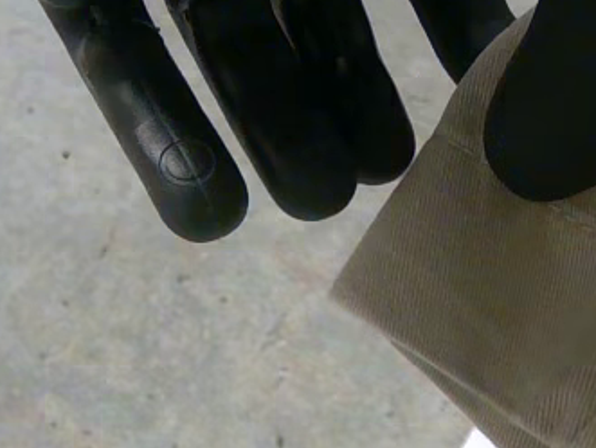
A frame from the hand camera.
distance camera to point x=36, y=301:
18 in
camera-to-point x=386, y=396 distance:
18 in
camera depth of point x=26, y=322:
18 in
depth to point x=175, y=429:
18 in
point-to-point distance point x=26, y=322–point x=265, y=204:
6 in
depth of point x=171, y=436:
18 in
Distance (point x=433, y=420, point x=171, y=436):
7 in
